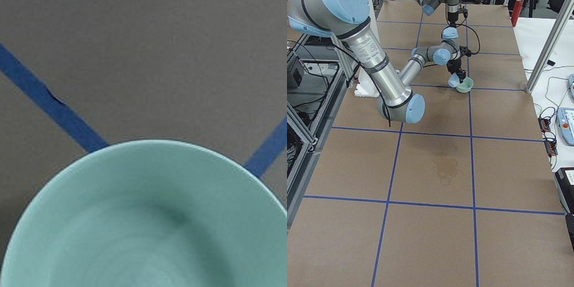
the point at <190, 5> camera distance = 0.304 m
distance from camera to the mint green bowl at pixel <158, 275> = 0.250 m
the point at <128, 258> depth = 0.250 m
the point at <71, 110> depth (from camera) = 0.274 m
distance from camera to the point at <104, 59> = 0.286 m
distance from camera to the point at <58, 39> = 0.286 m
depth to the point at <199, 172> = 0.237 m
